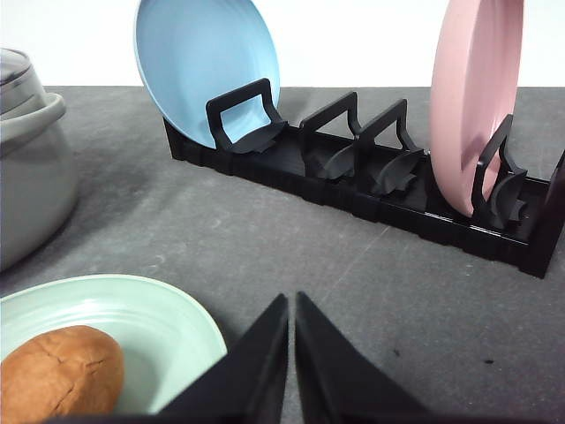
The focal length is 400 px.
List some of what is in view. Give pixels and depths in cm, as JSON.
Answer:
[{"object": "rack", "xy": [371, 181], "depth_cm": 36.6}]

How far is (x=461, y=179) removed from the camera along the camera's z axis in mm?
265

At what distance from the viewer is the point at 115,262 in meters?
0.331

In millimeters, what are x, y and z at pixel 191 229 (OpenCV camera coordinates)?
(-91, 17, 367)

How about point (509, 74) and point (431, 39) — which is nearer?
point (509, 74)

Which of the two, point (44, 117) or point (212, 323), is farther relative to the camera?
point (44, 117)

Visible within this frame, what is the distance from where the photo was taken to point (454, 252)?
32.4cm

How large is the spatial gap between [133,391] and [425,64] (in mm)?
627

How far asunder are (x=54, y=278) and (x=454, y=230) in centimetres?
32.1

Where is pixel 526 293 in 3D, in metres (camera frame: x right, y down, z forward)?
(0.167, 0.059, 0.284)

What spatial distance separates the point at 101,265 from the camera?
33.0cm

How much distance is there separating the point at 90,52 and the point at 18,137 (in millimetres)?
569

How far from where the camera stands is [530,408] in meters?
0.215

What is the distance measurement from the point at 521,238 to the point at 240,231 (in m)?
0.226

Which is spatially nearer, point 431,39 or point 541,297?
point 541,297

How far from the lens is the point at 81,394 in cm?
18.1

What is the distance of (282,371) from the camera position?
0.325ft

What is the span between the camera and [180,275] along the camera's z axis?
1.034 feet
